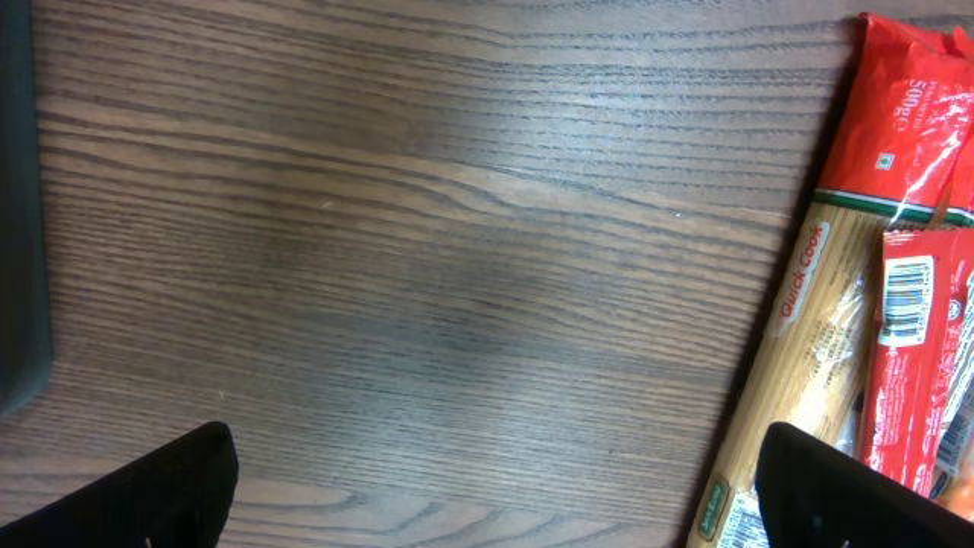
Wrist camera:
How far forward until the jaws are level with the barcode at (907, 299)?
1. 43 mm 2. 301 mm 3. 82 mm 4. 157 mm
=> 3
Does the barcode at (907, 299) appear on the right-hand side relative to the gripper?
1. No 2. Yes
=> 2
